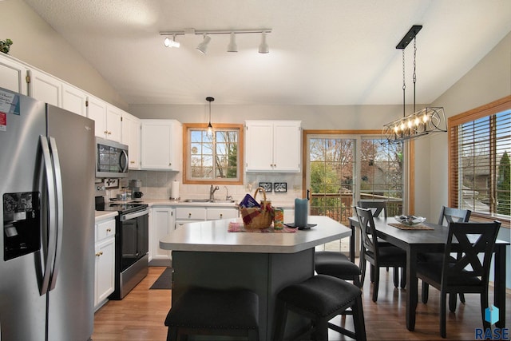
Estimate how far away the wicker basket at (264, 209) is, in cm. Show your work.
Edge pixels: (258, 187), (258, 230)
Actual span ≈ 30.1 cm
Span in the image = 230 - 187 = 43 px
Focal length ≈ 270 px
Depth = focal length · actual span / span in the image = 270 · 30.1 / 43 = 189.0 cm
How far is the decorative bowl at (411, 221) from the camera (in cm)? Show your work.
Edge pixels: (394, 217), (425, 219)
Actual span ≈ 35.9 cm
Span in the image = √((425 - 394)² + (219 - 217)²) = 31 px
Depth = focal length · actual span / span in the image = 270 · 35.9 / 31 = 312.7 cm
